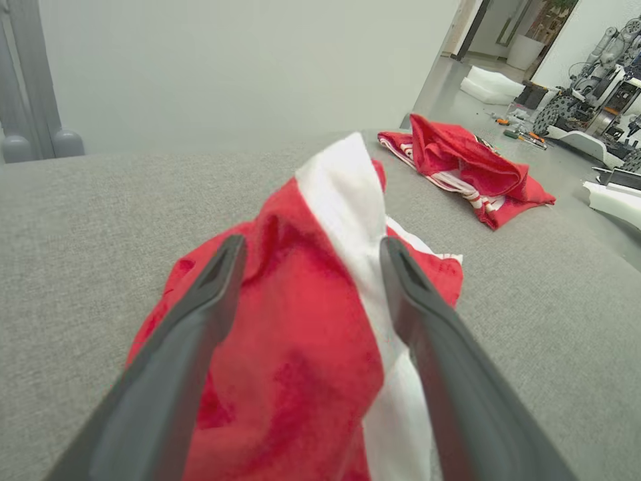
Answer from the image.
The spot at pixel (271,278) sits 10.4 centimeters from the camera.
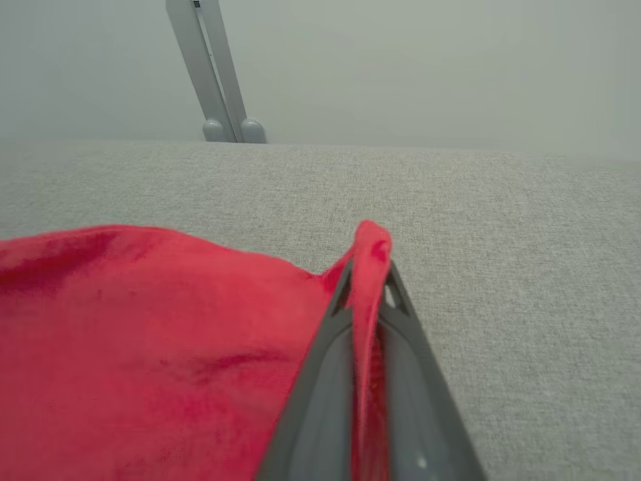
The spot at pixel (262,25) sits 49.2 centimeters from the camera.
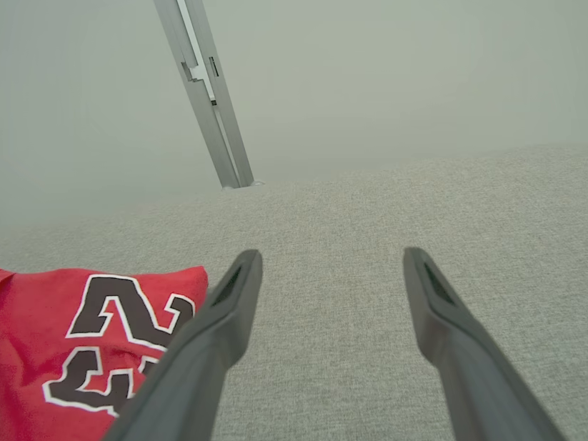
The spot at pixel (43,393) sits 19.7 centimeters from the camera.
